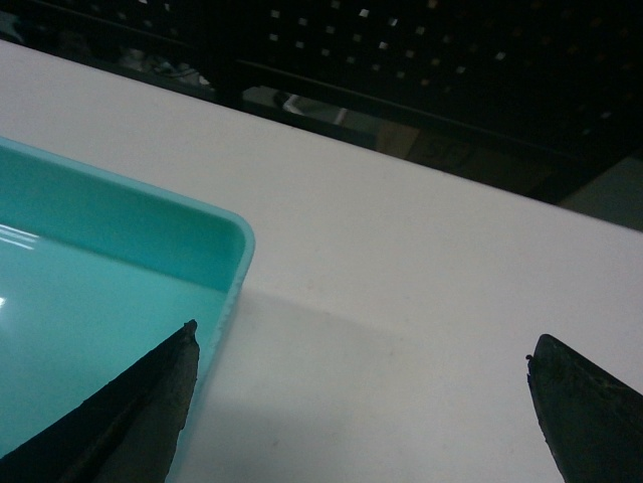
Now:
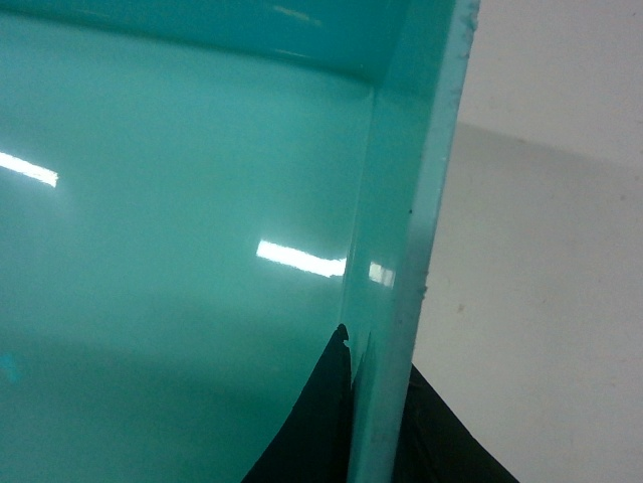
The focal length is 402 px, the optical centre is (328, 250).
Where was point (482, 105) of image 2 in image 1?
[338, 299]
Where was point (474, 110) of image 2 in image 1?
[333, 303]
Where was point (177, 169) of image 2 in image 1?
[127, 357]
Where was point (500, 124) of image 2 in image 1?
[350, 313]
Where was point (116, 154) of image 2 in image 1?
[84, 347]
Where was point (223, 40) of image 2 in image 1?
[162, 264]
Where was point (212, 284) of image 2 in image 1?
hidden
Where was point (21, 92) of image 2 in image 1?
[16, 303]
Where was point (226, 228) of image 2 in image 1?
hidden
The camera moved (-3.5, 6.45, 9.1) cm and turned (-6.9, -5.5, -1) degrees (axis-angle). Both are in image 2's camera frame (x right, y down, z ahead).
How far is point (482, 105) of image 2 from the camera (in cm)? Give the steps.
Match in image 1: (338, 299)
Lens distortion: small
With the camera's turn undone = (338, 299) rotated by (6.9, 5.5, 1) degrees = (376, 251)
Parallax in y = 251 − 105 = 146 px
Pixels from centre = 251 − 250 = 1 px
Depth = (focal length × move down − pixels from centre × move ahead) ÷ parallax = (402 × 6.45 − 1 × 9.1) ÷ 146 = (2592.9 − 9.1) ÷ 146 = 2583.8 ÷ 146 = 17.7 cm
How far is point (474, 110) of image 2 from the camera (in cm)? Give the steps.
Match in image 1: (333, 303)
Lens distortion: small
With the camera's turn undone = (333, 303) rotated by (6.9, 5.5, 1) degrees = (371, 255)
Parallax in y = 255 − 110 = 145 px
Pixels from centre = 255 − 250 = 5 px
Depth = (focal length × move down − pixels from centre × move ahead) ÷ parallax = (402 × 6.45 − 5 × 9.1) ÷ 145 = (2592.9 − 45.5) ÷ 145 = 2547.4 ÷ 145 = 17.6 cm
